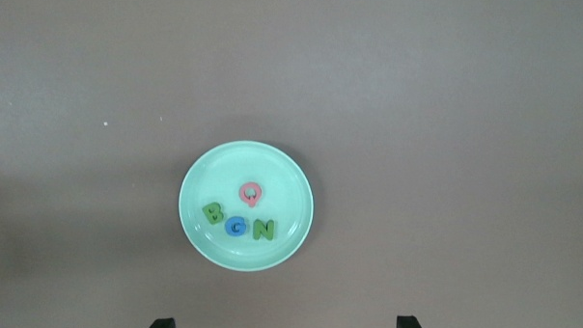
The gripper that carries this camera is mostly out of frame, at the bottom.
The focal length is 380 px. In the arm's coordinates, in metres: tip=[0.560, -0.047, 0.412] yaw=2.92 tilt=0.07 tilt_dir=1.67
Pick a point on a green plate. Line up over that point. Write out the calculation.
Green plate: at (214, 182)
Spot straight below the gripper: (294, 178)
Gap right in the image ≈ -0.121 m
Gap up in the image ≈ -0.006 m
Image right, in the arm's axes = (cos(yaw), sin(yaw)) = (cos(2.92), sin(2.92)) = (-0.976, 0.220)
Image up, in the arm's axes = (-sin(yaw), cos(yaw)) = (-0.220, -0.976)
Move = gap right × image right + gap up × image up = -0.121 × (-0.976, 0.220) + (-0.006) × (-0.220, -0.976) = (0.119, -0.021) m
Goal = tip + move = (0.560, -0.047) + (0.119, -0.021) = (0.679, -0.068) m
Distance to move = √(0.119² + (-0.021)²) = 0.121 m
Lined up before the move (within 0.02 m)? 0.121 ≥ 0.02, so no
